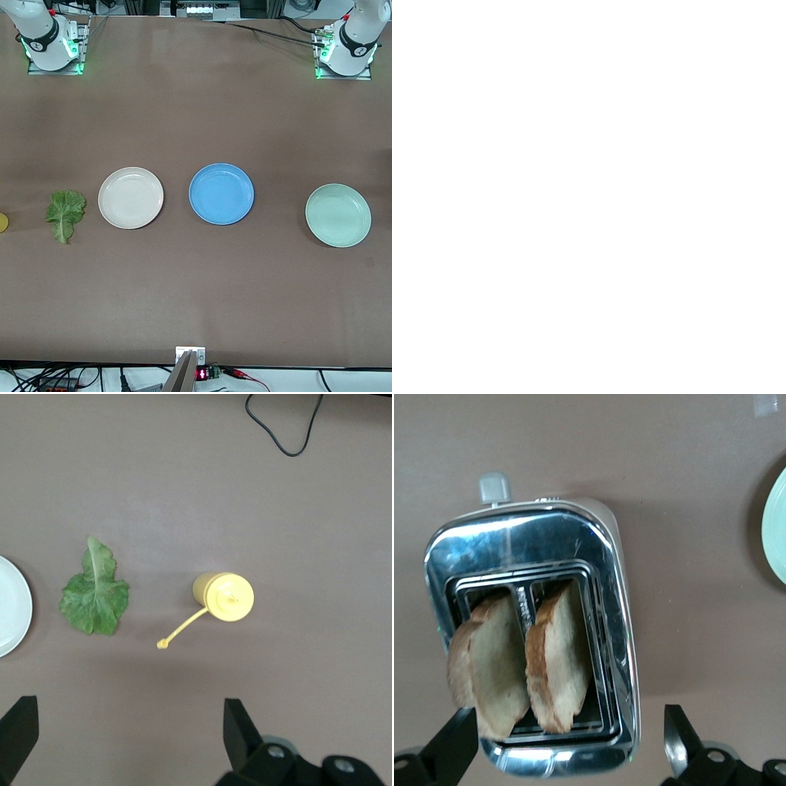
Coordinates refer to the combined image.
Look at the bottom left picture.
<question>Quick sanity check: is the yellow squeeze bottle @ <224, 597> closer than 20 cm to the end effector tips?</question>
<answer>nope</answer>
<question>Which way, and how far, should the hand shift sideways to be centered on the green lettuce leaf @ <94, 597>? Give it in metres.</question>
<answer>left by 0.091 m</answer>
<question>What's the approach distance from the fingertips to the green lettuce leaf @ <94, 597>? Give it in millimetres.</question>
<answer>395 mm</answer>
